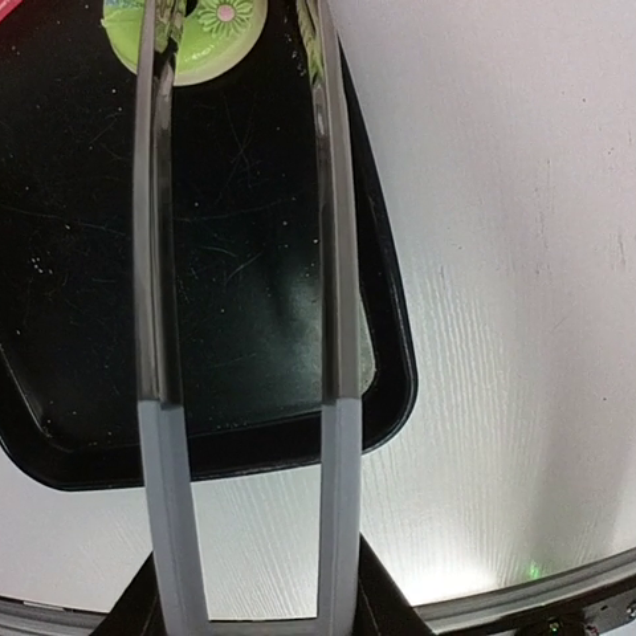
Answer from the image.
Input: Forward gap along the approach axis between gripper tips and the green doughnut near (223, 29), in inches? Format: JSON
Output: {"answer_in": 4.8}
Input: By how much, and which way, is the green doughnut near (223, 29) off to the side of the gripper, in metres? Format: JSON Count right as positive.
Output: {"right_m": -0.014}
